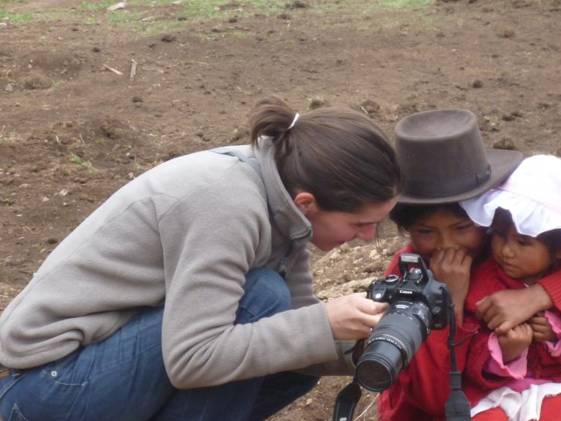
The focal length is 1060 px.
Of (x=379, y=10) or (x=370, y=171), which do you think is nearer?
(x=370, y=171)

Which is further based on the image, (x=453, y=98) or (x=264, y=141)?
(x=453, y=98)

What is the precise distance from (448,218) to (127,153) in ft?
15.0

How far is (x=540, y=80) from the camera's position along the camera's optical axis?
28.0ft

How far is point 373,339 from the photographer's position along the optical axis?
91.1 inches

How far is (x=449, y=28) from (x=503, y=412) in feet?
25.6

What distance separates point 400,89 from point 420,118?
561cm

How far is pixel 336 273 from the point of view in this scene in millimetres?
5010

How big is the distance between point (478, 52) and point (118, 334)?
7.23m

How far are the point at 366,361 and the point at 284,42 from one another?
784cm

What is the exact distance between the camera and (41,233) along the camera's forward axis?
19.7ft

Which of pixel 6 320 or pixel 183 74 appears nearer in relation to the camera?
pixel 6 320

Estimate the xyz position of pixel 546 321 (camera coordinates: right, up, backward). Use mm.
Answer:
(683, -284, -2701)

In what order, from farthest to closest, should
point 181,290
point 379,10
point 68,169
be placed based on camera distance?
1. point 379,10
2. point 68,169
3. point 181,290

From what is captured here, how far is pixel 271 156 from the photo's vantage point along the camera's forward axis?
2.58 metres

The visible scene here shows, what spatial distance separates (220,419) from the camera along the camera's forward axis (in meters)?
2.67

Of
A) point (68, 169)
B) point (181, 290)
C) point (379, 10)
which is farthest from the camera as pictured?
point (379, 10)

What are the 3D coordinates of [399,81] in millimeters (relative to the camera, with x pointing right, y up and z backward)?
(959, 1039, -8574)

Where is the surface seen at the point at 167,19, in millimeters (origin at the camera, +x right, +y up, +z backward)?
(-1138, 1928, -10789)

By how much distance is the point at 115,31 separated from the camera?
10302 millimetres

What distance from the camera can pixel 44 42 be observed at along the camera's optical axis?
9.81 meters

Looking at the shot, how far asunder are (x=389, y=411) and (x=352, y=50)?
6.82 metres

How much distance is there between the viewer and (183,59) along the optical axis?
934 cm
